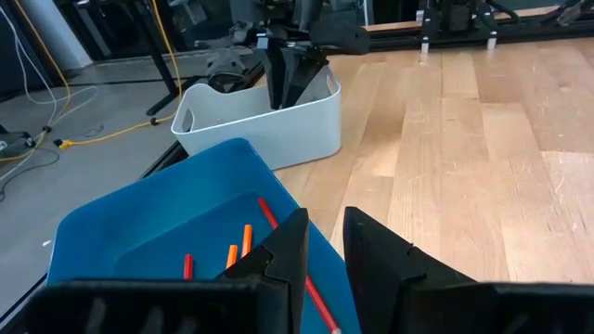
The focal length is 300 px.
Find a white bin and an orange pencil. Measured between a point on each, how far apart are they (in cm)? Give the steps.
White bin: at (291, 134), depth ≈ 33.5 cm
Orange pencil: at (248, 237), depth ≈ 28.7 cm
Gap in the image plane ≈ 11.1 cm
Depth gap = 33.5 − 28.7 = 4.8 cm
Distance = √(gap in the image plane² + depth gap²) = √(11.1² + 4.8²) = 12.1 cm
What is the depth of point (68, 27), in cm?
368.8
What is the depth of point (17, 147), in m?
2.739
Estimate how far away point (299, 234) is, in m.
0.081
